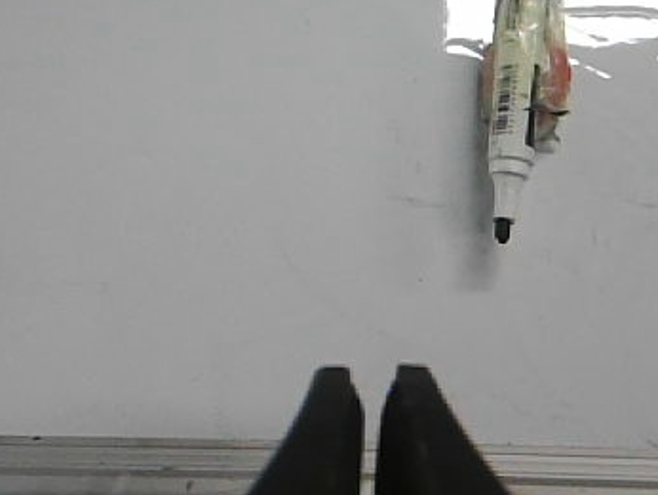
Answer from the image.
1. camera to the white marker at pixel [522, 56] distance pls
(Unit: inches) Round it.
About 12 inches
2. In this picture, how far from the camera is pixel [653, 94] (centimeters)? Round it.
About 31 centimeters
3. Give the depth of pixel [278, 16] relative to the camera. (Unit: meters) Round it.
About 0.33 meters
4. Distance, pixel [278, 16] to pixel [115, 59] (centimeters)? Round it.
About 6 centimeters
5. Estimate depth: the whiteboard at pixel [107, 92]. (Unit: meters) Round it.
About 0.33 meters
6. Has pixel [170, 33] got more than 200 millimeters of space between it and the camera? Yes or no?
Yes
